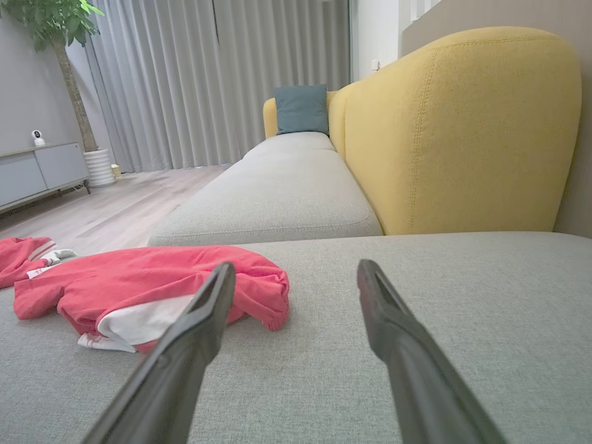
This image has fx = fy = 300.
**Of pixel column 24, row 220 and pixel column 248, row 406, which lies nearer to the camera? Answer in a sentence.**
Pixel column 248, row 406 is nearer.

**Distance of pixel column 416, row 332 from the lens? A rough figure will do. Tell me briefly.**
Around 74 millimetres.

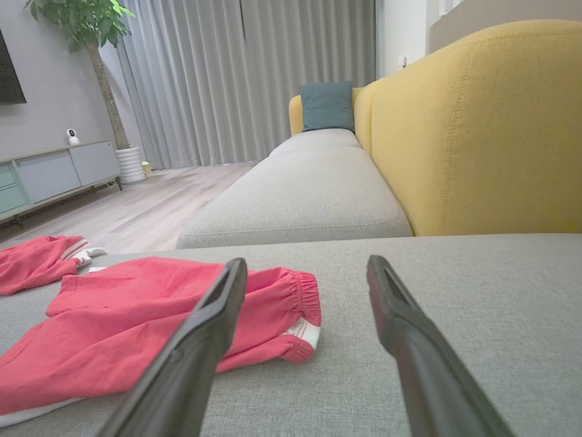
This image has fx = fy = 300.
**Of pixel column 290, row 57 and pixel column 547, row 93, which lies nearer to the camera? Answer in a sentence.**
Pixel column 547, row 93 is nearer.

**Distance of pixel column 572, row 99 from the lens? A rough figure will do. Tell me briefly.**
Around 453 millimetres.

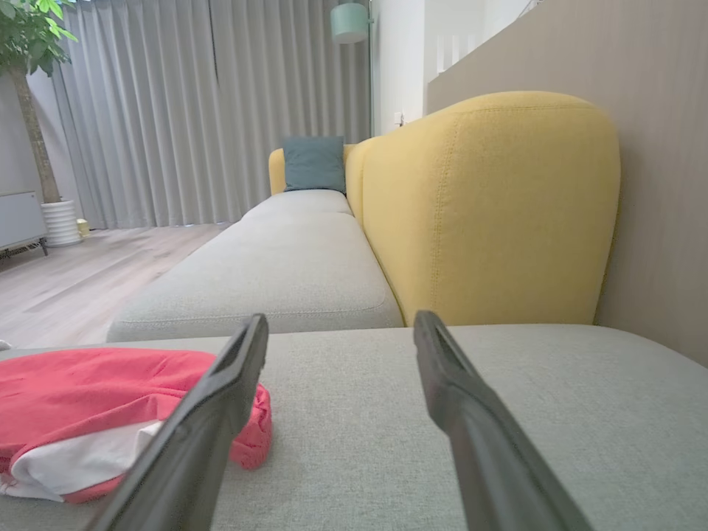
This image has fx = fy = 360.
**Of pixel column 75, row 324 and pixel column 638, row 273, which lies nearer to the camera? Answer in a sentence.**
Pixel column 638, row 273 is nearer.

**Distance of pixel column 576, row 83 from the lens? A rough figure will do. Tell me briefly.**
Around 716 millimetres.

